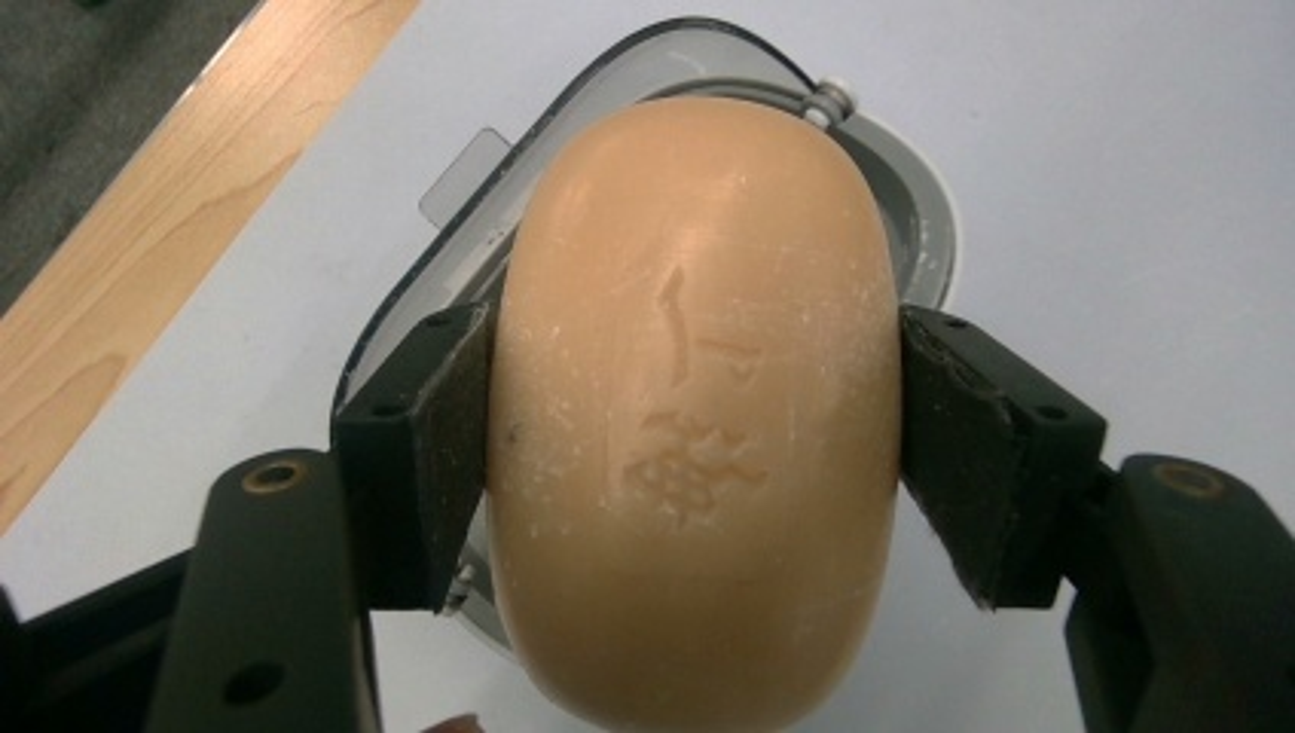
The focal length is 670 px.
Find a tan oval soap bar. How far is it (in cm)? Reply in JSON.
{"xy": [694, 383], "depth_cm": 8.2}
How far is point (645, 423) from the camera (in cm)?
8.1
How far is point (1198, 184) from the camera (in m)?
0.178
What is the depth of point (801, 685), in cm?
8.7
